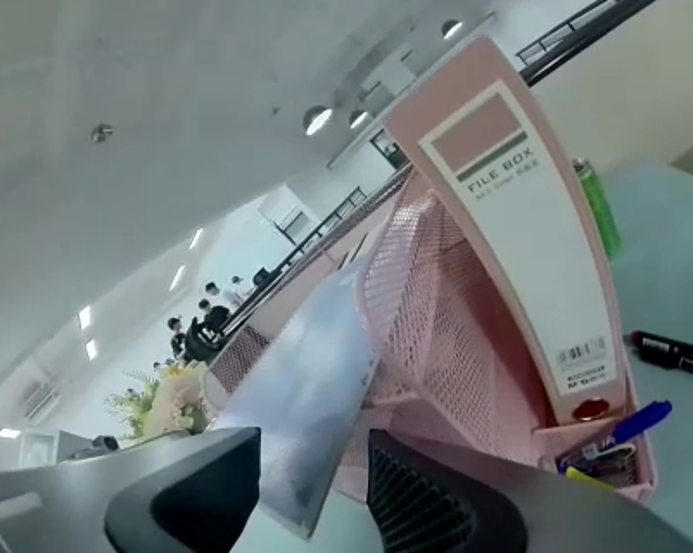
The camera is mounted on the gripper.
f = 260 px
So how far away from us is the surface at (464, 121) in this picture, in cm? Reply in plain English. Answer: Judging by eye, the surface at (464, 121) is 9.7 centimetres from the camera.
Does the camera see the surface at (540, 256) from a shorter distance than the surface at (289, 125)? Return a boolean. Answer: true
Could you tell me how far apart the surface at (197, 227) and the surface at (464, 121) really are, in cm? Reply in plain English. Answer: The segment joining the surface at (197, 227) and the surface at (464, 121) has a length of 390.5 centimetres.
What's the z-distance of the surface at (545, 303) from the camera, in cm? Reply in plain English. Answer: The picture puts the surface at (545, 303) at a depth of 12.3 centimetres.
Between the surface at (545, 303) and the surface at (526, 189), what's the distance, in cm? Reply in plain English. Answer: The distance of the surface at (545, 303) from the surface at (526, 189) is about 6.1 centimetres.
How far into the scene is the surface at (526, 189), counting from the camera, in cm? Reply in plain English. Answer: Seen from the camera, the surface at (526, 189) lies at a depth of 10.1 centimetres.
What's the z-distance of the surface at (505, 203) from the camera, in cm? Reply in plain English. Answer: Looking through the camera, the surface at (505, 203) is about 10.7 centimetres away.
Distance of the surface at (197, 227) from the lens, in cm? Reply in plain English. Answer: The camera is separated from the surface at (197, 227) by 330.8 centimetres.
